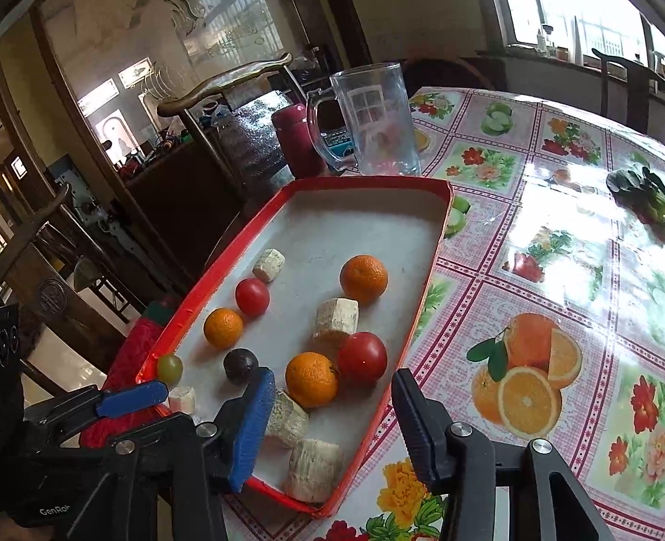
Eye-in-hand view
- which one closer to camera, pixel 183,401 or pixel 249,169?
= pixel 183,401
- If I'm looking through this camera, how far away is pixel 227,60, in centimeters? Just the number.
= 278.3
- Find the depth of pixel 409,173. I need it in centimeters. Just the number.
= 32.9
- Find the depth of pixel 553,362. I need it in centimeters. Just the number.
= 14.4
